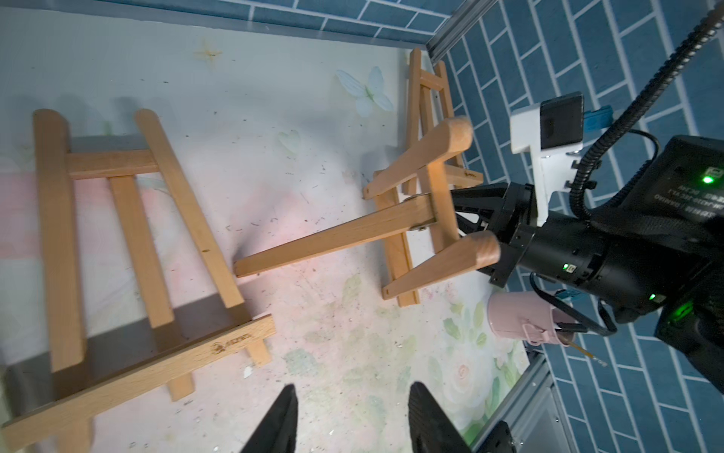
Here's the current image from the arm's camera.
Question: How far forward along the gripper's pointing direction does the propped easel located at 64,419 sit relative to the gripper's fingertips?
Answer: 5.4 centimeters from the fingertips.

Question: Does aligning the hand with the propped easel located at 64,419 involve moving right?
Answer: No

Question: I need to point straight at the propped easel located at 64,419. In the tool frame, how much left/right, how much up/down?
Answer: Go 22.4 centimeters to the left and 11.3 centimeters down.

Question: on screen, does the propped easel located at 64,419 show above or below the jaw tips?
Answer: The propped easel located at 64,419 appears below the jaw tips in the 2D image.

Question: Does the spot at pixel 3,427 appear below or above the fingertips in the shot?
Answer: In the shot, the spot at pixel 3,427 is below the fingertips.

